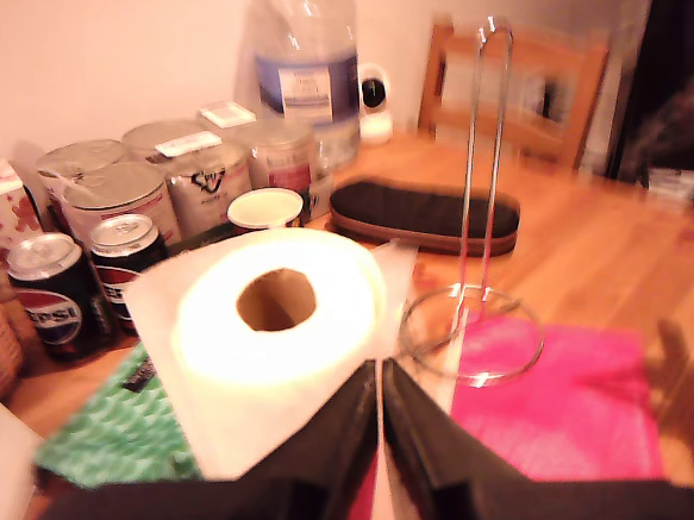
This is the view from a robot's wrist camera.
sensor-to-surface at (x=11, y=487) distance - 37.8 cm
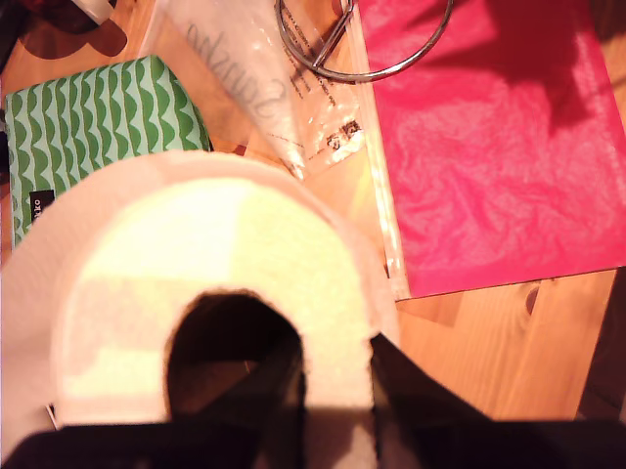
sensor-to-surface at (x=82, y=369) distance - 9.8 cm
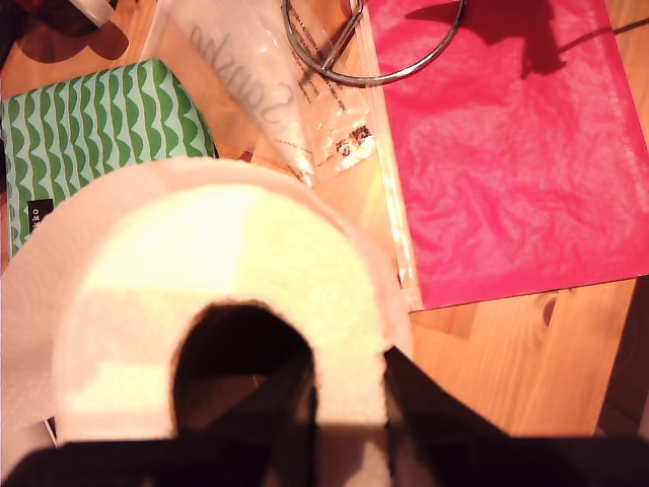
sensor-to-surface at (x=1, y=349) distance - 11.9 cm
